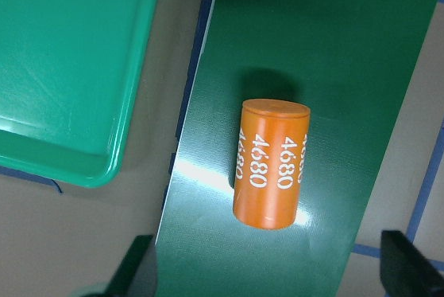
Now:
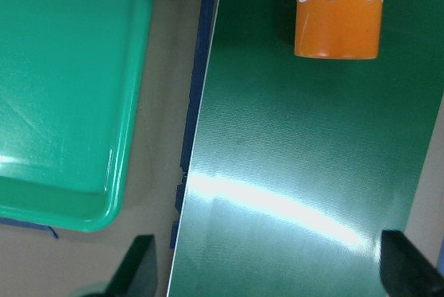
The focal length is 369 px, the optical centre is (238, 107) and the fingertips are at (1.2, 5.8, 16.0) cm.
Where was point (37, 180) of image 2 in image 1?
[46, 139]
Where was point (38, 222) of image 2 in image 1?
[44, 175]
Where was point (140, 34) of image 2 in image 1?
[148, 9]
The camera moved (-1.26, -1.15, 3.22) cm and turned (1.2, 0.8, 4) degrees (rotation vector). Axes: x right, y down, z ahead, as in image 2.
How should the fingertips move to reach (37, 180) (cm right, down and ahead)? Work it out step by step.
Same point in image 1: (46, 139)
Lens distortion: small
Without the rotation = (46, 139) rotated by (-1.2, -0.8, -4) degrees = (42, 161)
Shift in y = 161 - 180 = -19 px
Pixels from centre = 161 - 107 = 54 px
Depth = (focal length * move down - pixels from centre * move ahead) / shift = (369 * (-1.15) - 54 * 3.22) / (-19) = (-424.35 - 173.88) / (-19) = -598.23 / (-19) = 31.5 cm
Right of the camera = (x - centre x) * depth / focal length = (37 - 238) * 31.5 / 369 = -17.2 cm
Down from the camera = (y - centre y) * depth / focal length = (180 - 107) * 31.5 / 369 = 6.2 cm
From the fingertips = (right, down, depth) - fingertips = (-17.2, 6.2, 31.5) - (1.2, 5.8, 16.0) = (-18.4, 0.4, 15.5) cm
Between the fingers? no
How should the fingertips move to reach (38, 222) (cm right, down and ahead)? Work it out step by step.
Same point in image 1: (44, 175)
Lens distortion: small
Without the rotation = (44, 175) rotated by (-1.2, -0.8, -4) degrees = (42, 197)
Shift in y = 197 - 222 = -25 px
Pixels from centre = 197 - 107 = 90 px
Depth = (focal length * move down - pixels from centre * move ahead) / shift = (369 * (-1.15) - 90 * 3.22) / (-25) = (-424.35 - 289.8) / (-25) = -714.15 / (-25) = 28.6 cm
Right of the camera = (x - centre x) * depth / focal length = (38 - 238) * 28.6 / 369 = -15.5 cm
Down from the camera = (y - centre y) * depth / focal length = (222 - 107) * 28.6 / 369 = 8.9 cm
From the fingertips = (right, down, depth) - fingertips = (-15.5, 8.9, 28.6) - (1.2, 5.8, 16.0) = (-16.7, 3.1, 12.6) cm
Between the fingers? no
